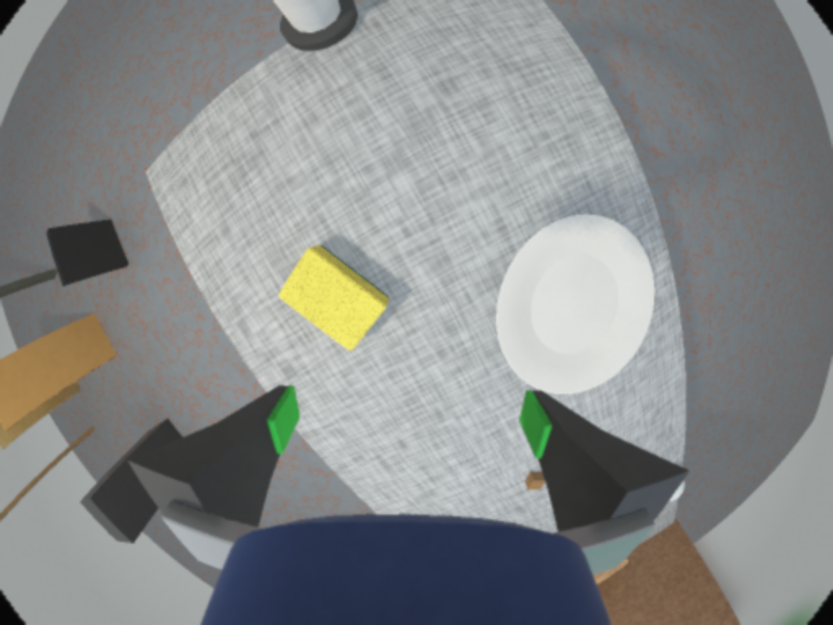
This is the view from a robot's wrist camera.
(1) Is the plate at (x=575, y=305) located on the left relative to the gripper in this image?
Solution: no
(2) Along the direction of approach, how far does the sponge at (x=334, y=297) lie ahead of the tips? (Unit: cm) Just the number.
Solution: 19.8
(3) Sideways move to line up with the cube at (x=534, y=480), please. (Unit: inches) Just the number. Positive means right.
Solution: 7.0
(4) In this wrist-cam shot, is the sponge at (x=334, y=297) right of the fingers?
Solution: no
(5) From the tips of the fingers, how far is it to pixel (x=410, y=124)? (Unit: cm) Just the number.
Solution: 28.7
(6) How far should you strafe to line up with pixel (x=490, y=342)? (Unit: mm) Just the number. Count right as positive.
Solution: 89
